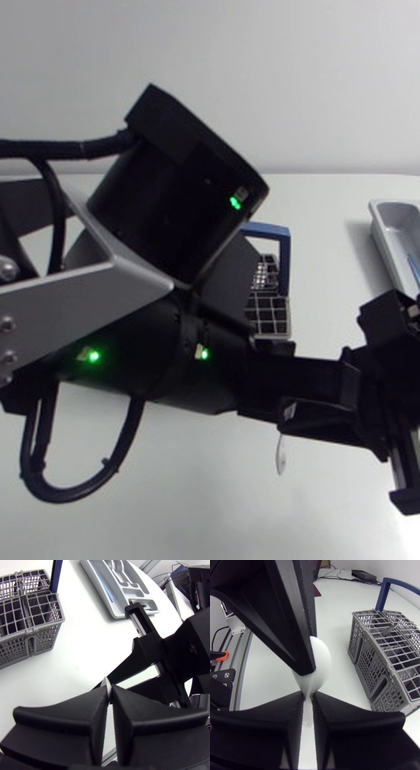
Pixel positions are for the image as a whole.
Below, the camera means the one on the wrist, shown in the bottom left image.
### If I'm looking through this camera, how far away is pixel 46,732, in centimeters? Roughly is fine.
4 centimeters

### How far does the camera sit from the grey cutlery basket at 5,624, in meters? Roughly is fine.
0.14 meters

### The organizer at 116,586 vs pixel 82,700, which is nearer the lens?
pixel 82,700

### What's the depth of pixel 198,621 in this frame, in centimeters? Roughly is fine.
7 centimeters

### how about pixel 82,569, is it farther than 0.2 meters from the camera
yes

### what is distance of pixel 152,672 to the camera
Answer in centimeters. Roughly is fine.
42 centimeters

